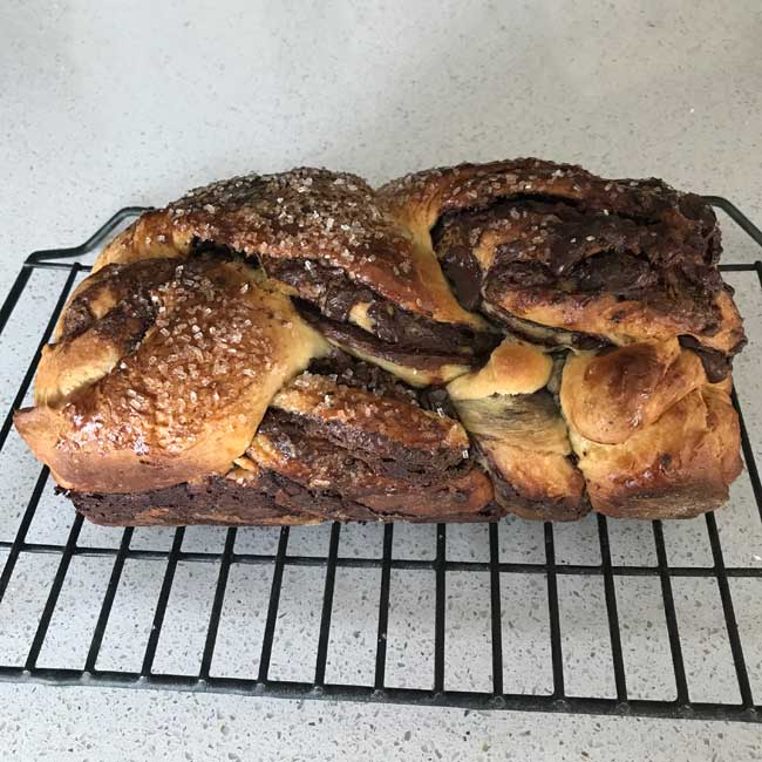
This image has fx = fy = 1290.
How much distance separates the camera from the baked bread crust @ (396, 353) in inches? Answer: 17.2 in.
please estimate depth for pixel (338, 623)
In inches, please. Answer: 18.9 in.
Where along the depth axis is pixel (129, 427), counting from the camera in inches? Answer: 16.8 in.
Estimate the distance between the camera and pixel (299, 366). In inches, please. Answer: 17.4 in.
Say the depth of pixel (93, 536). In inches, please. Answer: 19.9 in.
